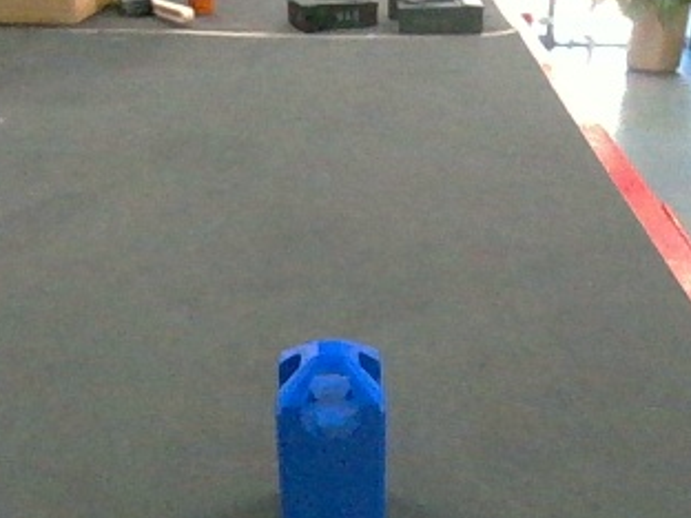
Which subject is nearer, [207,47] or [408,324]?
[408,324]

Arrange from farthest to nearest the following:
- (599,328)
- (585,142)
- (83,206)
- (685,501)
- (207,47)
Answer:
(207,47)
(585,142)
(83,206)
(599,328)
(685,501)

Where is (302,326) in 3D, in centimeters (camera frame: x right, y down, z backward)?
(-2.8, 4.5, -58.6)

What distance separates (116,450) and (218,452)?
2.13 inches

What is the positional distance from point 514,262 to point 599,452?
24.8cm

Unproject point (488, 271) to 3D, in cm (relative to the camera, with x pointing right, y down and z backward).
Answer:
(10.8, 1.0, -67.0)

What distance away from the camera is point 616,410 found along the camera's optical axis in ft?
1.62

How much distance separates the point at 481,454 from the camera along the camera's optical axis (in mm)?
453

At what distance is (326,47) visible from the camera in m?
1.36

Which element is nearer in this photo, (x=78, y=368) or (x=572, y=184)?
(x=78, y=368)

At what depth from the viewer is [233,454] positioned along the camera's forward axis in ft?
1.49

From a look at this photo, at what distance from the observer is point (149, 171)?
870 mm

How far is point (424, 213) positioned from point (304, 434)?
0.45 m

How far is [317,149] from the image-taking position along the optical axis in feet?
3.07

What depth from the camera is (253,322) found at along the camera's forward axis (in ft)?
1.93

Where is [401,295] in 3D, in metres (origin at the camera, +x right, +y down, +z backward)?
(0.040, 0.027, -0.628)

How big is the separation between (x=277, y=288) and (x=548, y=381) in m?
0.21

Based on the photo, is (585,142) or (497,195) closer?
(497,195)

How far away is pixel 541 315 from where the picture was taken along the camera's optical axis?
1.980 feet

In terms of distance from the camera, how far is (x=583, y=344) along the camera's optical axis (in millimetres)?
567

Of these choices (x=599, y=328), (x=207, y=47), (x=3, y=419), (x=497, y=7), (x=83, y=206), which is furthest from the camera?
(x=497, y=7)

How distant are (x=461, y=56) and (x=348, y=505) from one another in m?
1.03

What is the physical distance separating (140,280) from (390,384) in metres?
0.23
